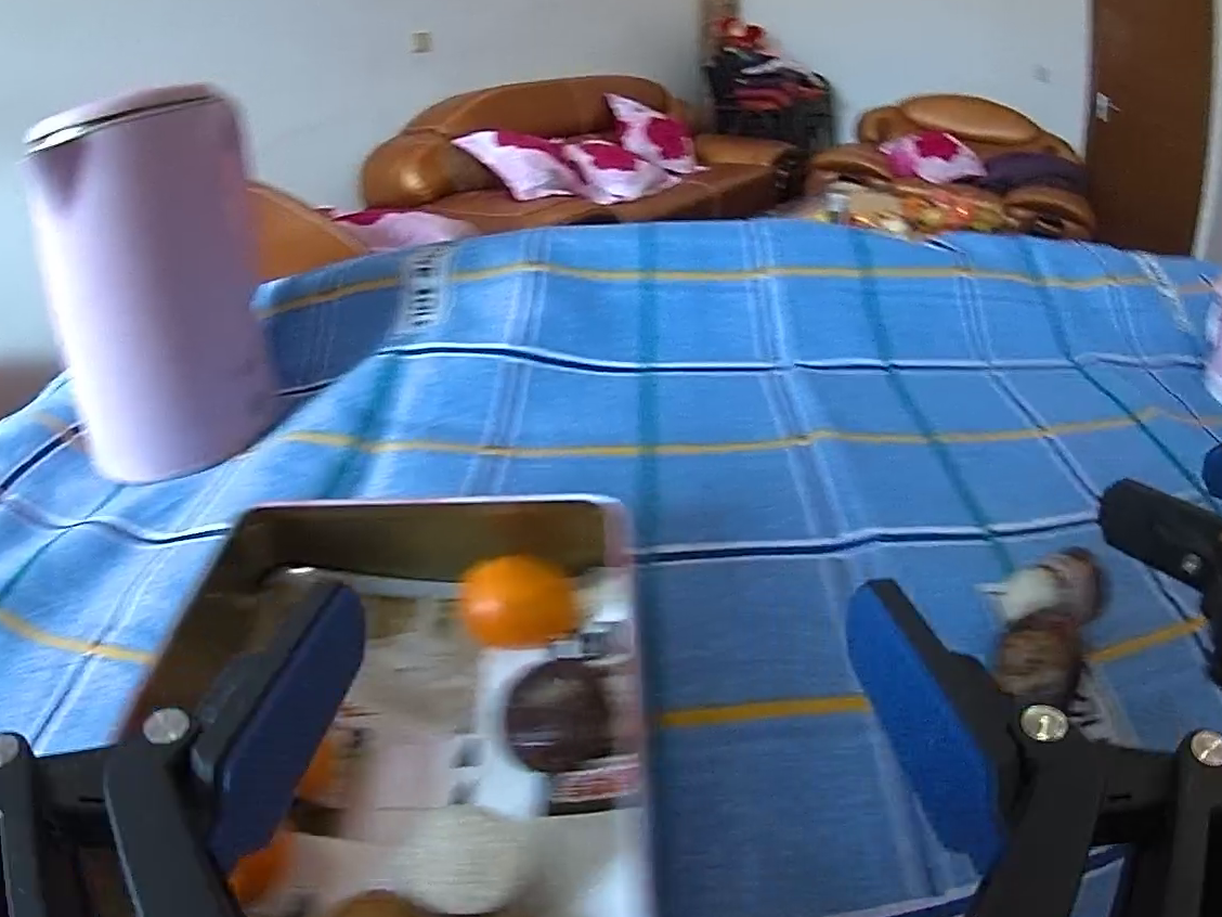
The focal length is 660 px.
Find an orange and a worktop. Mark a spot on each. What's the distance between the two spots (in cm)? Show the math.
Orange: pixel (515, 598), depth ≈ 21.2 cm
Worktop: pixel (781, 371), depth ≈ 38.7 cm
Offset in the image plane ≈ 16.1 cm
Depth offset = 38.7 − 21.2 = 17.5 cm
Total distance = √(offset in the image plane² + depth offset²) = √(16.1² + 17.5²) = 23.8 cm
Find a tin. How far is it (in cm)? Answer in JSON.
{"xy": [415, 520], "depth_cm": 23.4}
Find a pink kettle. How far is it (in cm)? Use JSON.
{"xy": [148, 282], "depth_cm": 28.3}
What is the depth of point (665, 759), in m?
0.183
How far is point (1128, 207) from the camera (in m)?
2.959
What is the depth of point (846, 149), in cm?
322.1
